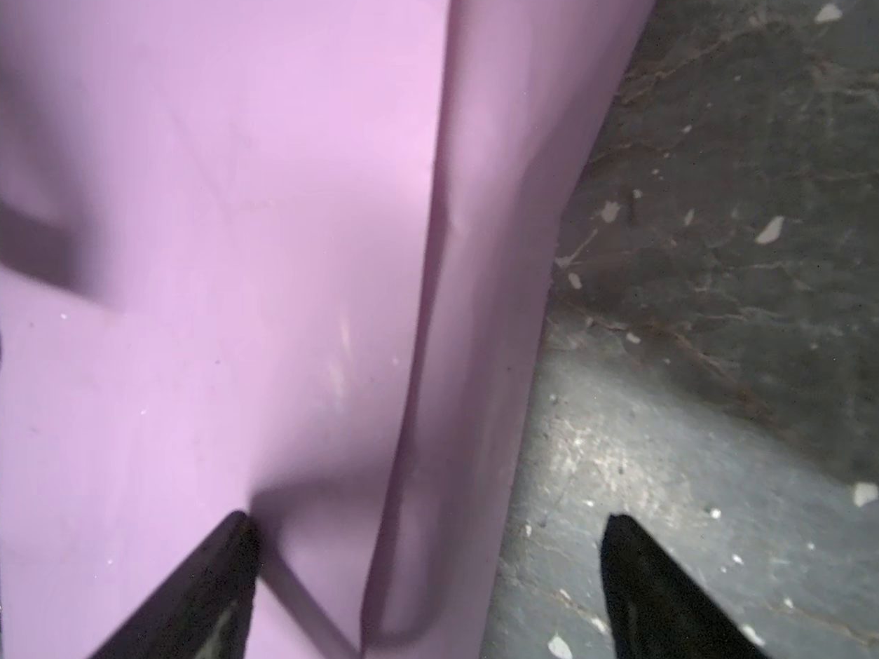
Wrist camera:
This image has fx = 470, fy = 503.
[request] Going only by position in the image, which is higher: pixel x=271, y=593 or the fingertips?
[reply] the fingertips
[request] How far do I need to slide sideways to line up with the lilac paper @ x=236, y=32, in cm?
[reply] left: 3.0 cm
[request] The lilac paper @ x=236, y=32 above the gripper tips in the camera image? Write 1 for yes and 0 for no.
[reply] 1
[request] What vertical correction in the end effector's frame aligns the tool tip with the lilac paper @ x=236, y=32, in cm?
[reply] up: 8.5 cm
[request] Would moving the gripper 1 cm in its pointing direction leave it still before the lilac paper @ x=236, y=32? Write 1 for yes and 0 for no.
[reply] 1
